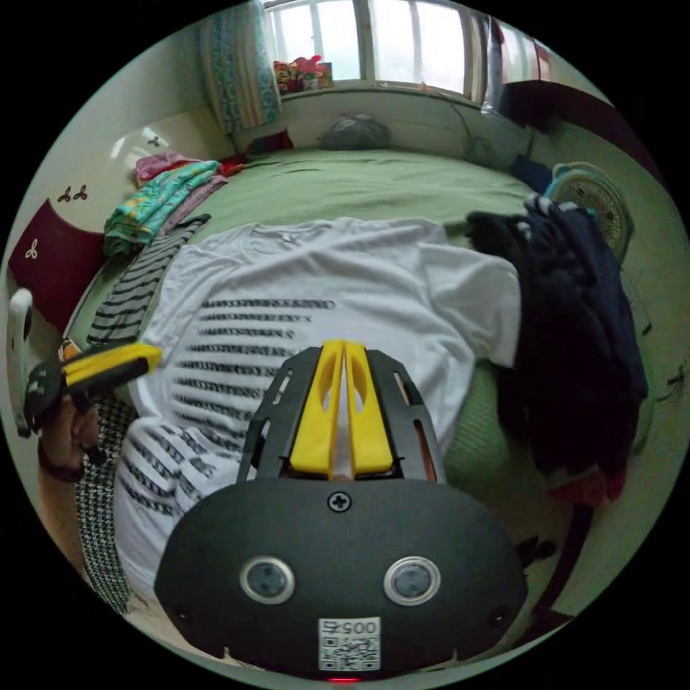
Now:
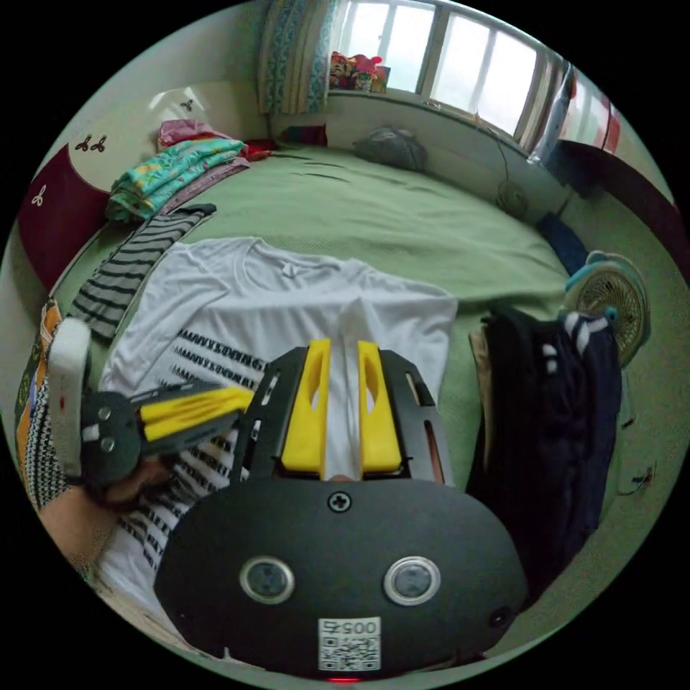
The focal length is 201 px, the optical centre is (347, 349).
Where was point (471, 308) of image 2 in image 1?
[454, 231]
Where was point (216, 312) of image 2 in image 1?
[232, 280]
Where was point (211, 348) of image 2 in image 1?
[233, 305]
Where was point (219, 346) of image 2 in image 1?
[240, 301]
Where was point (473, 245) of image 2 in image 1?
[447, 191]
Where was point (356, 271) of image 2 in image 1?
[346, 224]
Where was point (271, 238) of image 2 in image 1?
[267, 221]
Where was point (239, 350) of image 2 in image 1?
[258, 298]
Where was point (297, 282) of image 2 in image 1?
[297, 243]
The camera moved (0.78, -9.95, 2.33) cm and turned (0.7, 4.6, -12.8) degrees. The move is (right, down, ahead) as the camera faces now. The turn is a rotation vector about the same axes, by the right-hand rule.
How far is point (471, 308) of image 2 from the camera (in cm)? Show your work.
In image 1: (454, 231)
Lens distortion: too large to triangulate
Estimated depth ≈ 30.5 cm
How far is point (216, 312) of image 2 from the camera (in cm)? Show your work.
In image 1: (232, 280)
Lens distortion: too large to triangulate
Estimated depth ≈ 25.7 cm
